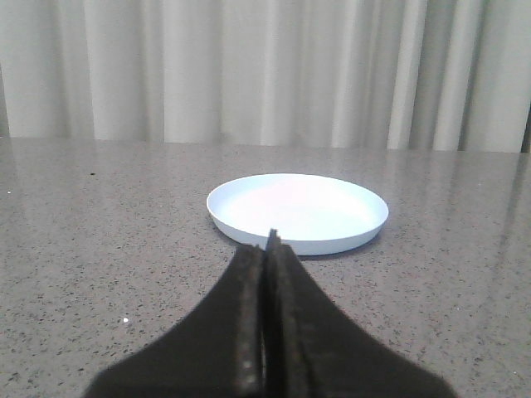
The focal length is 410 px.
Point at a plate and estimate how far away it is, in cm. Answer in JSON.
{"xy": [319, 215], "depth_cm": 44.1}
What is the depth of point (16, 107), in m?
0.74
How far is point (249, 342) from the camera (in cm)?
6.9
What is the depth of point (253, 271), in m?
0.10
